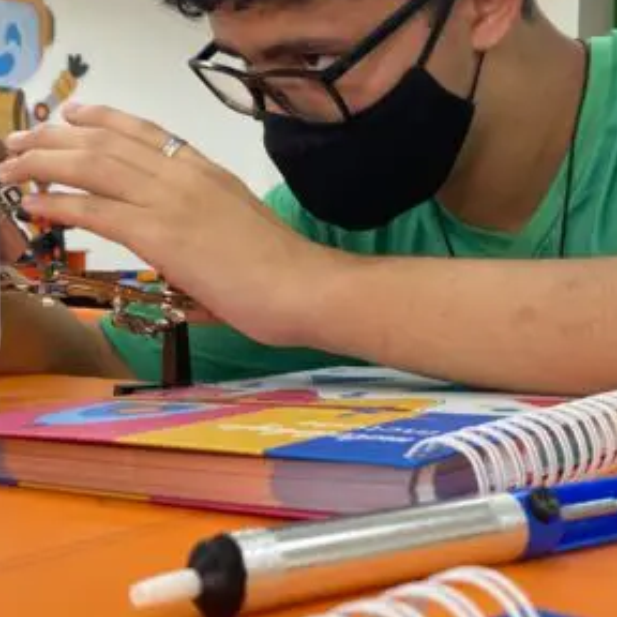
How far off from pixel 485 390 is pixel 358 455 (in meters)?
0.29

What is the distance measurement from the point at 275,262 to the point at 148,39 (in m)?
3.53

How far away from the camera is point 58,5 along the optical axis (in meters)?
3.92

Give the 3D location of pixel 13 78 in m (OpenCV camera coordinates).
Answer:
(-0.84, -0.65, 3.75)

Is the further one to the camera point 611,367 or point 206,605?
point 611,367

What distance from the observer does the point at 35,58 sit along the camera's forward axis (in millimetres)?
3828

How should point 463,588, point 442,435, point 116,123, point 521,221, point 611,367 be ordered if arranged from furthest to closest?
point 521,221
point 116,123
point 611,367
point 442,435
point 463,588

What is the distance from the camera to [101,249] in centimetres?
345

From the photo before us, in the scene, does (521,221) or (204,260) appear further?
(521,221)

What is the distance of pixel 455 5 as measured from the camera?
1022 millimetres

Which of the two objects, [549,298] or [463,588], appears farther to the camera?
[549,298]

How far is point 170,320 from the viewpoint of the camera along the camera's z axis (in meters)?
0.96

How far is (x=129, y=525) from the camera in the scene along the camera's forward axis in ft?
1.90

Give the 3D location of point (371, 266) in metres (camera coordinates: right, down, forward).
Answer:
(0.04, -0.03, 0.82)

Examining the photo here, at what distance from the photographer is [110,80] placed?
4109 millimetres

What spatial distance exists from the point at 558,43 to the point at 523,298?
49 centimetres

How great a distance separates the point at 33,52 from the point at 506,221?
2.87 meters

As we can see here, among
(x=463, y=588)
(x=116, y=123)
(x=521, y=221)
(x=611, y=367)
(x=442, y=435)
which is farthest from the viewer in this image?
(x=521, y=221)

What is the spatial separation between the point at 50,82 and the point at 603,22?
145 inches

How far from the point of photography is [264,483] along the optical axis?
0.58 metres

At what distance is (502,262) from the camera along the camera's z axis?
82 centimetres

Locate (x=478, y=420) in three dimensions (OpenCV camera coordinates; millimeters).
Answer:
(85, 56, 646)

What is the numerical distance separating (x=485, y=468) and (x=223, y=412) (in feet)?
0.70
